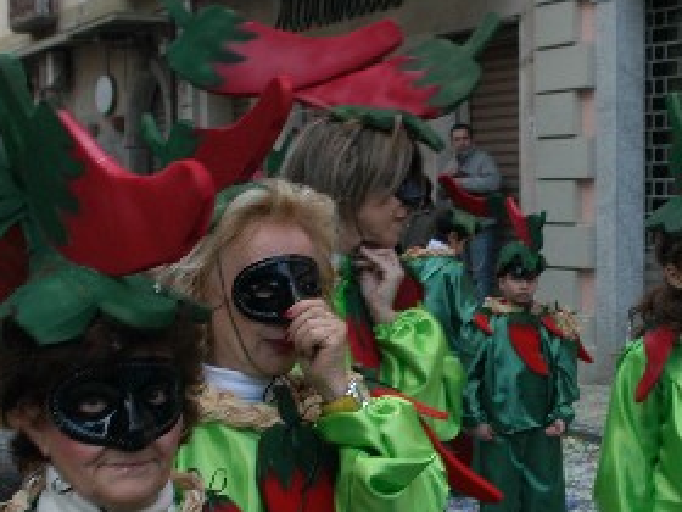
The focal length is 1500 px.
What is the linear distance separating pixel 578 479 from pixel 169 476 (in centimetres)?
710

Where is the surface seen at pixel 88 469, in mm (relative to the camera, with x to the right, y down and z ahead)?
(-343, 291, 2070)

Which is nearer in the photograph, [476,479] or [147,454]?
[147,454]

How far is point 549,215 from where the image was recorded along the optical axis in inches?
514

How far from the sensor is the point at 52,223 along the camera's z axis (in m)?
1.96

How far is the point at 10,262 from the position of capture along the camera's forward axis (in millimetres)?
2169

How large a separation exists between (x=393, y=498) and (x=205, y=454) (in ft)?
1.08

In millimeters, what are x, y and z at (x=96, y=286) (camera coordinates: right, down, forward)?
(-318, 40, 1987)

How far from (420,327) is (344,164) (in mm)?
535

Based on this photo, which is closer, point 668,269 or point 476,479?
point 476,479

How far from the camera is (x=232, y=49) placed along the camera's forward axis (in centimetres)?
335

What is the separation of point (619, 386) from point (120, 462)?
207 centimetres

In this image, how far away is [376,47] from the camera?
3.47 metres

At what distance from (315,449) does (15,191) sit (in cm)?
83

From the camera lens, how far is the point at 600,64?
12.4 m

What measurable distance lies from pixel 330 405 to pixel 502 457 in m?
4.54

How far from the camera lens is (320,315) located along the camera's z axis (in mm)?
2595

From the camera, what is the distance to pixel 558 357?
7.17m

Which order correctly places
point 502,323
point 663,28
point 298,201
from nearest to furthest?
point 298,201 → point 502,323 → point 663,28

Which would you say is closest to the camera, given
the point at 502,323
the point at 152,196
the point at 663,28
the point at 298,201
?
the point at 152,196

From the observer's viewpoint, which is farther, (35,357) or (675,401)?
(675,401)

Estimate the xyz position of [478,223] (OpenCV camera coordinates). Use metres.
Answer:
(0.87, -0.21, 9.49)

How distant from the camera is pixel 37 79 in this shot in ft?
90.6
